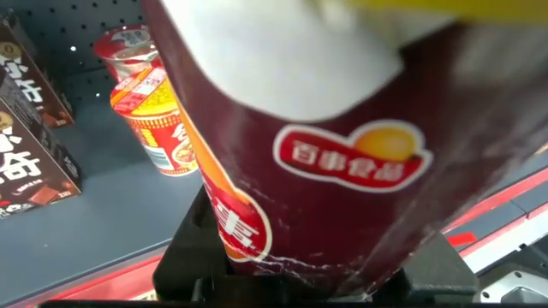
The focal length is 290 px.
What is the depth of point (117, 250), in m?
0.285
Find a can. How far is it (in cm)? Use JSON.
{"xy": [143, 101], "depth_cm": 28.0}
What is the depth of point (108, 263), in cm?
27.6
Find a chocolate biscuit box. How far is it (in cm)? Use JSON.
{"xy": [38, 168], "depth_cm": 28.2}
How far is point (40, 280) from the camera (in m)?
0.265
